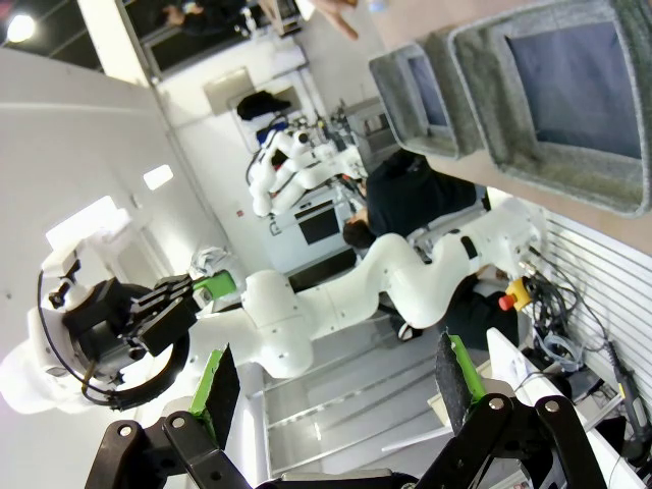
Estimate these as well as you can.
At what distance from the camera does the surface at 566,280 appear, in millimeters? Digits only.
748

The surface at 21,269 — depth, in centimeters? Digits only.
152.6

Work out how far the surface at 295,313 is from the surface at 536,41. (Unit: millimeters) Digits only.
653

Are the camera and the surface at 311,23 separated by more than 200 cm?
yes

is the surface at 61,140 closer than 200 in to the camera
yes

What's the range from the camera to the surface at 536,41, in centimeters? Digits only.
36.3

